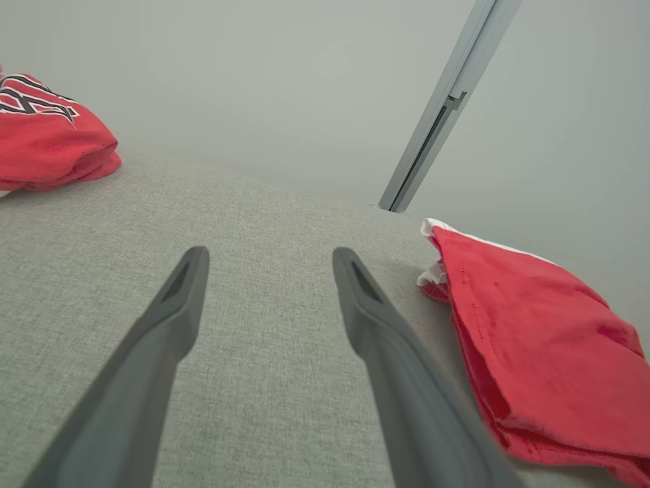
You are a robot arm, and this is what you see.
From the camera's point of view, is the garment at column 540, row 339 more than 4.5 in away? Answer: Yes.
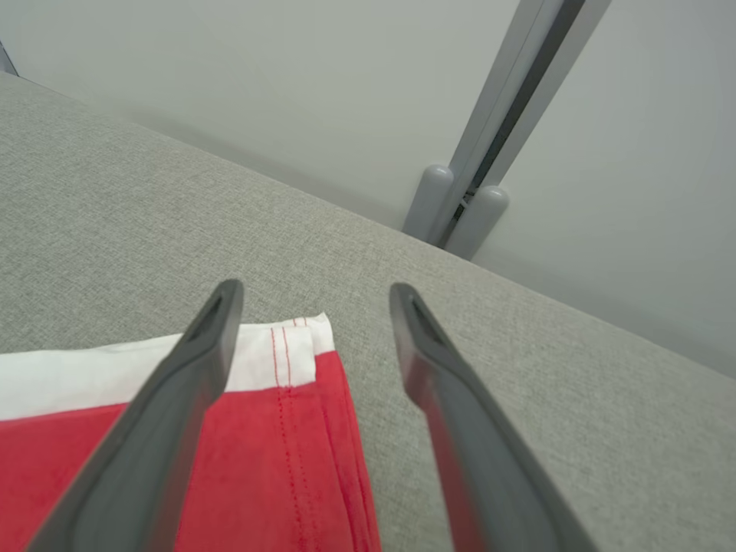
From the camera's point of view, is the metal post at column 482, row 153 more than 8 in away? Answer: Yes.
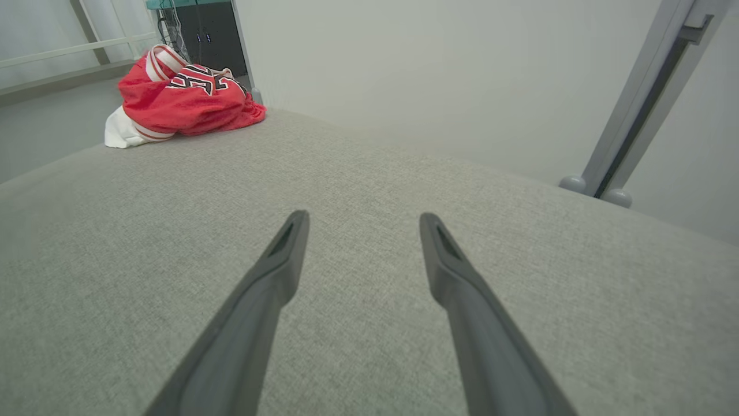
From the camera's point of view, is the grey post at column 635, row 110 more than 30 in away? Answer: No.
